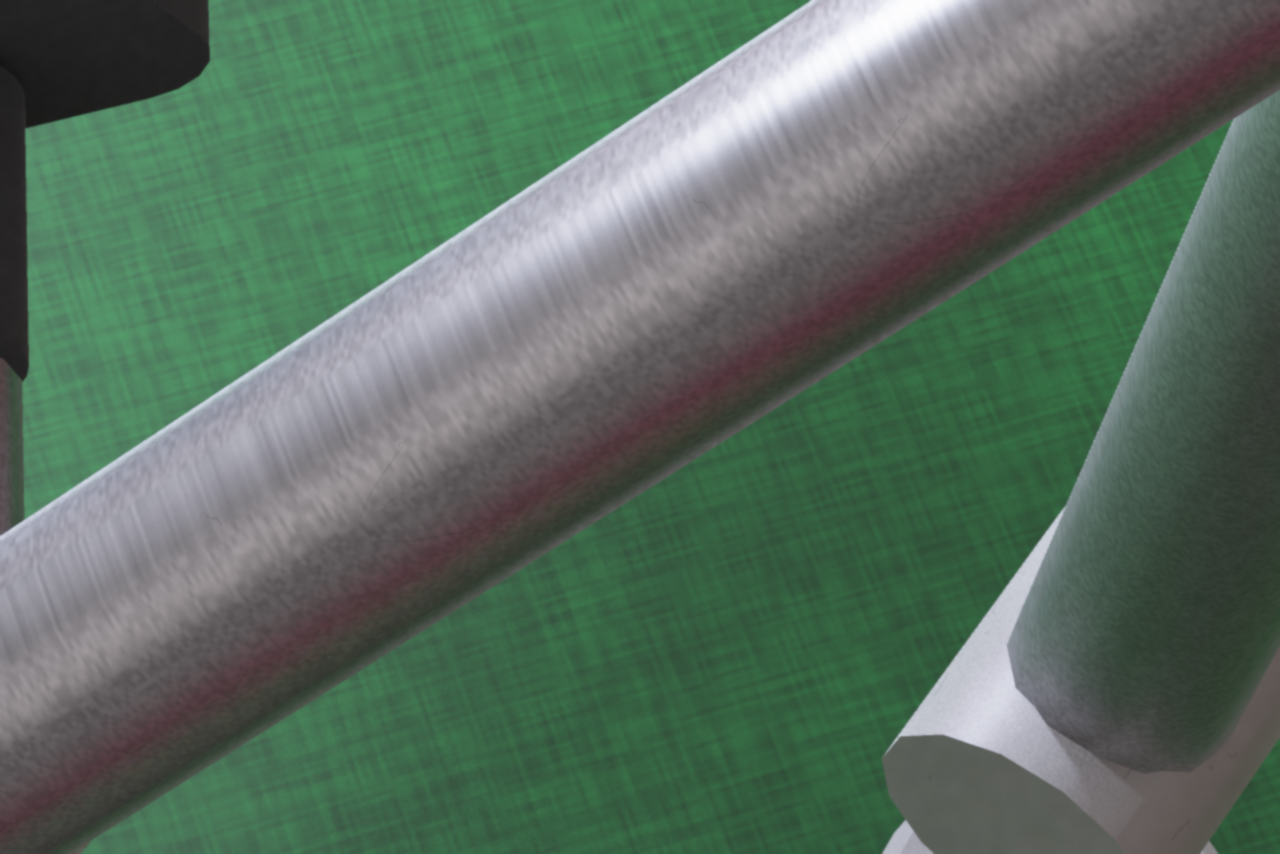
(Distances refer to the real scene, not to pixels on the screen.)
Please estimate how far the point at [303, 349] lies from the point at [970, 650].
~28 cm.
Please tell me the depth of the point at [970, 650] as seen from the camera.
~109 cm.
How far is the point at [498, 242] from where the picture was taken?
~82 cm.
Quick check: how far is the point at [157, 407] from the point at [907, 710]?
~19 cm.
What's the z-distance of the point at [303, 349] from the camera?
~84 cm.
